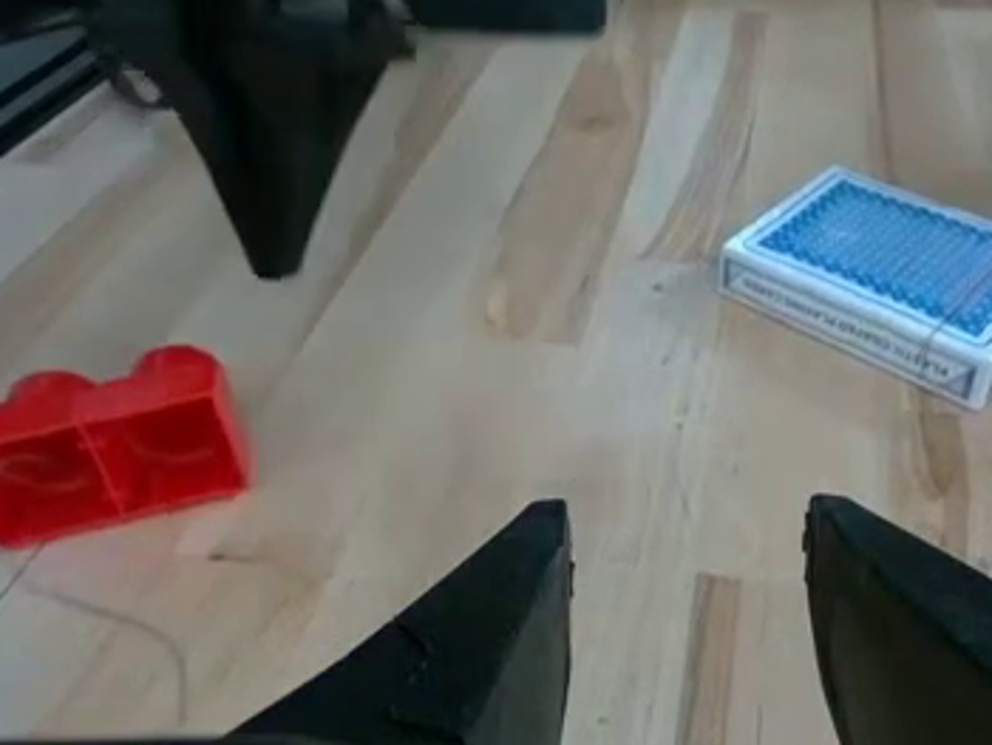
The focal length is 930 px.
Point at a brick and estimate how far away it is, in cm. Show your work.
Pixel: (97, 448)
Opposite edges: (73, 372), (110, 527)
Size in the image = sqrt((110 - 73)^2 + (527 - 372)^2) = 159 px
True size: about 4.0 cm
Depth = focal length * true size / size in the image = 930 * 4.0 / 159 = 23.4 cm
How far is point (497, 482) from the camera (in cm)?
24.4
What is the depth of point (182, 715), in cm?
19.7
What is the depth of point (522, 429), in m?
0.259
